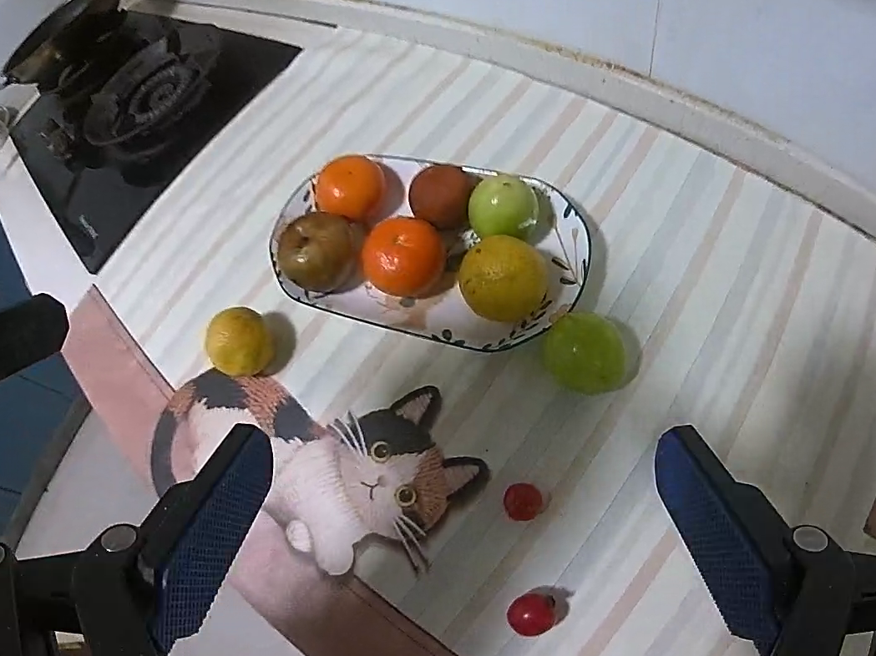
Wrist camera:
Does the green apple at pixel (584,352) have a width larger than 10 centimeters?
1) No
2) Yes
1
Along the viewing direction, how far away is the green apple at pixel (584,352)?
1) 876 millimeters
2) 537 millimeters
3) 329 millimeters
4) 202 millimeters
3
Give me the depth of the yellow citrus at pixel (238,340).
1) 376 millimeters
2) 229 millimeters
1
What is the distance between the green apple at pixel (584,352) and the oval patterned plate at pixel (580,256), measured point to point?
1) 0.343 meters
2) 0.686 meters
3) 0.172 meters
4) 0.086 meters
4
